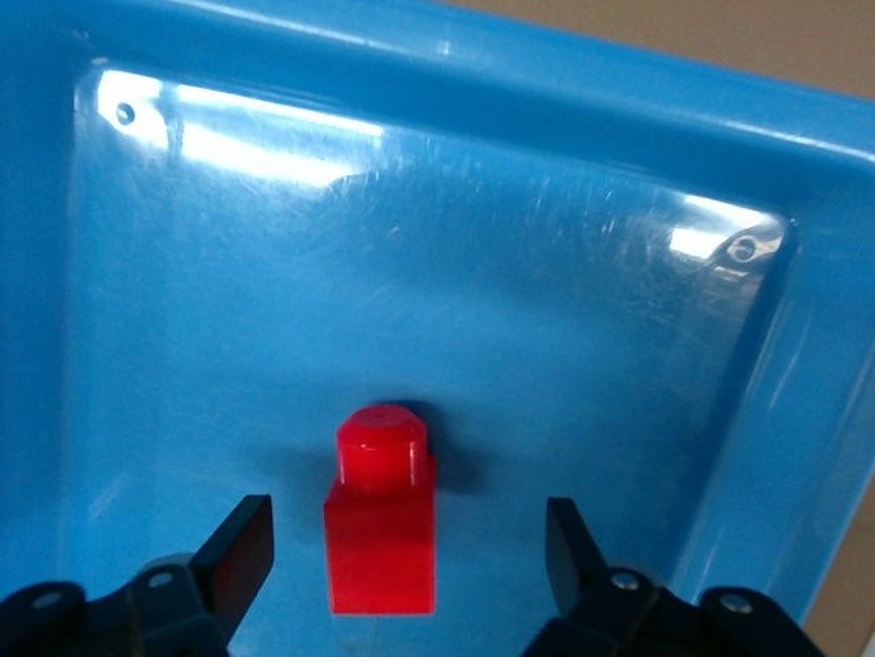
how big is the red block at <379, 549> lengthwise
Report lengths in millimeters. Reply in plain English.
About 59 millimeters.
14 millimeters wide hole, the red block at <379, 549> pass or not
No
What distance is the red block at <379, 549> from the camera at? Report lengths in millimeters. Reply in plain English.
146 millimeters from the camera.
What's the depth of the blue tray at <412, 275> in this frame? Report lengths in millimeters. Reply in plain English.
About 157 millimeters.
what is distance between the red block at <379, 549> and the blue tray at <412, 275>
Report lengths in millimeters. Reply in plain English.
Somewhere around 78 millimeters.
